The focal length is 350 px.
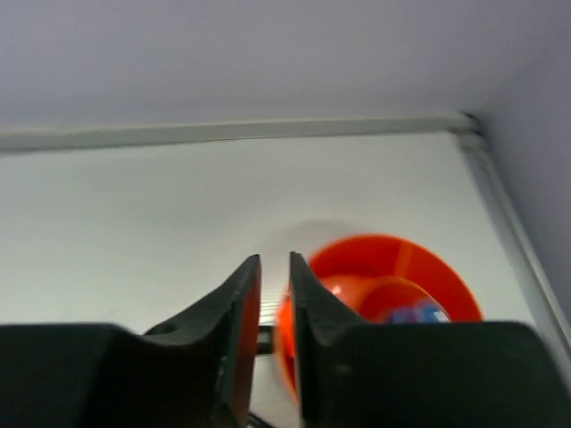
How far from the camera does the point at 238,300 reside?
9.4 centimetres

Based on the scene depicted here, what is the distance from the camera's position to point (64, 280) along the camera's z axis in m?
0.316

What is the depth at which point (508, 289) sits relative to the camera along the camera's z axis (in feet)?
1.180

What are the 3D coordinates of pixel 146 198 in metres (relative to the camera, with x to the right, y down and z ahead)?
(-0.145, -0.019, 0.363)

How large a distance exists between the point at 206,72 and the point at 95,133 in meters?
0.150

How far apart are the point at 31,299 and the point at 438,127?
1.609 feet

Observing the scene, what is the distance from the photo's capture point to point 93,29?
1.018 feet

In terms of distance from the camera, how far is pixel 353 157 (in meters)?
0.418

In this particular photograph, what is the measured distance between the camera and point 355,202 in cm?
38.8

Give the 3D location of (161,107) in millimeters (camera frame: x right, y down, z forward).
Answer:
(-143, -124, 398)

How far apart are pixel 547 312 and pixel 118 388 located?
43.9cm

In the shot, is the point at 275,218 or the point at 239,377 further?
the point at 275,218

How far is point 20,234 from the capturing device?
0.332 metres

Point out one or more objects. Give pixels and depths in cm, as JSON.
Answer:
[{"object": "cup", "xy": [428, 267], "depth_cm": 27.1}]

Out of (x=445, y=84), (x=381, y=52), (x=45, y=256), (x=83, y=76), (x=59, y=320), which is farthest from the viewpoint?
(x=445, y=84)

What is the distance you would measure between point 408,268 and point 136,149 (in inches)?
12.18

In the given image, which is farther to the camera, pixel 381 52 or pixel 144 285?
pixel 381 52

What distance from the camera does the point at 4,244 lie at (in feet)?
1.068
